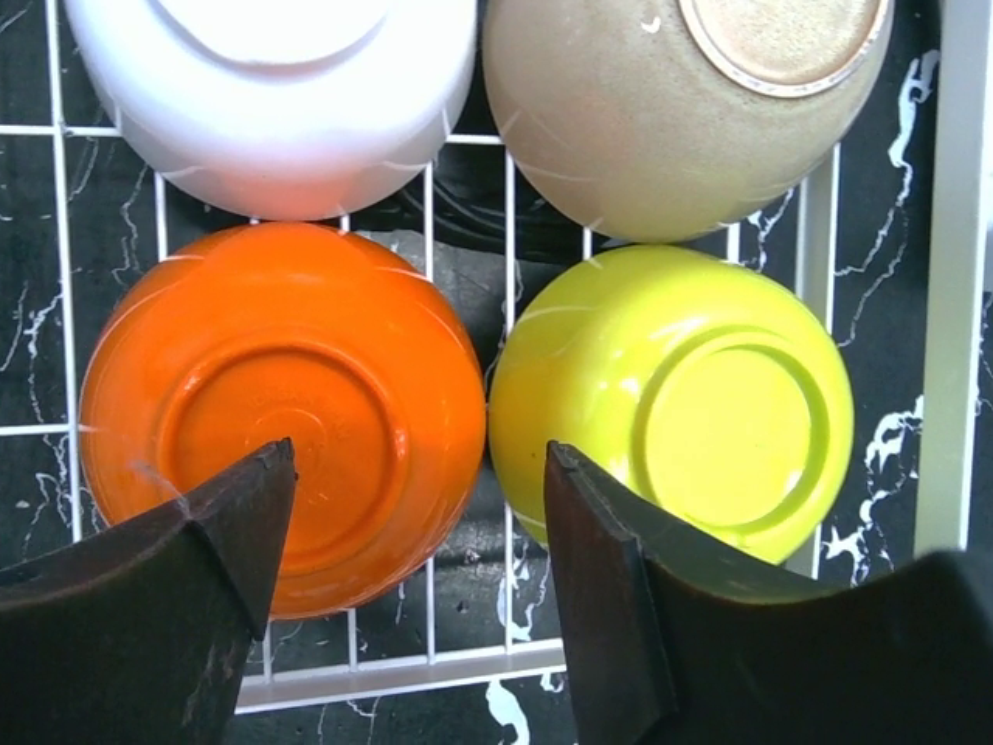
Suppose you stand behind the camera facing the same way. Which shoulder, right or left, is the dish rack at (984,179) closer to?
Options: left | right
right
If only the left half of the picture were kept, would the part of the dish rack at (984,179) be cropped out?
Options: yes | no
yes
